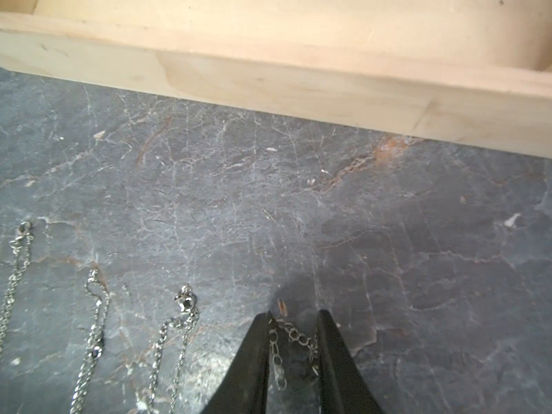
- how far is pixel (265, 121) from pixel (401, 19) in real life
Roughly is fine.
- Straight-line distance, pixel (401, 19) to pixel (265, 121): 8 centimeters.
- Depth order question: does pixel (130, 378) come after pixel (538, 402) going away from the camera? Yes or no?
- Yes
- Who's farther from the camera here, pixel (265, 121) or pixel (424, 339)?
- Out of pixel (265, 121) and pixel (424, 339), the one further from the camera is pixel (265, 121).
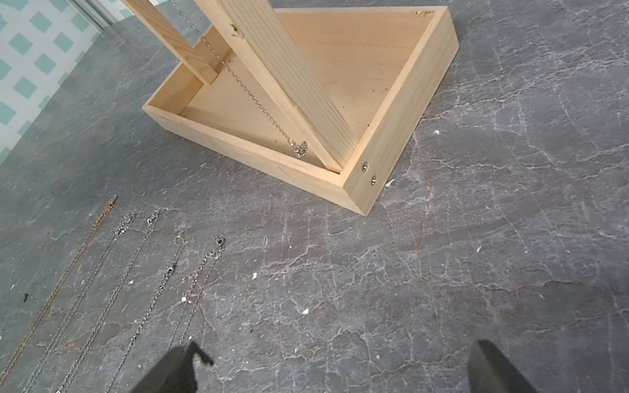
- how far is pixel (494, 163) from pixel (618, 86) in real life
Roughly is fine.
- Straight-line distance, pixel (618, 86) to pixel (494, 163): 8 centimeters.
- Depth order question: does pixel (346, 353) come after pixel (27, 9) going away from the camera? Yes or no?
- No
- Who's farther from the camera here, pixel (618, 86) or pixel (15, 295)?
- Out of pixel (618, 86) and pixel (15, 295), the one further from the camera is pixel (15, 295).
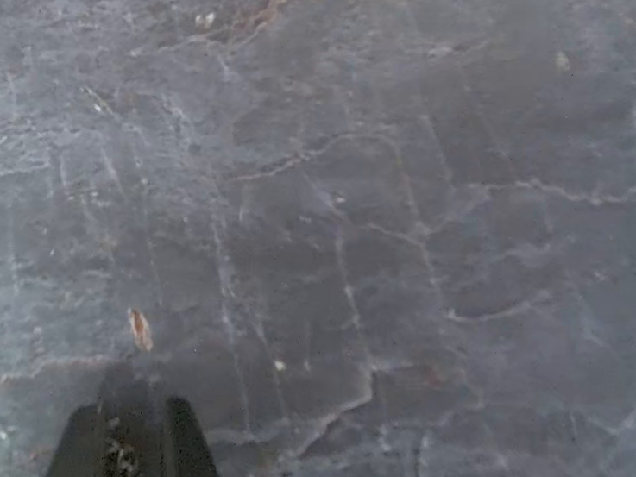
- how far is pixel (470, 67) from pixel (207, 45) in real life
Roughly is fine.
- Straight-line distance, pixel (207, 45) to pixel (470, 67): 5 centimeters.
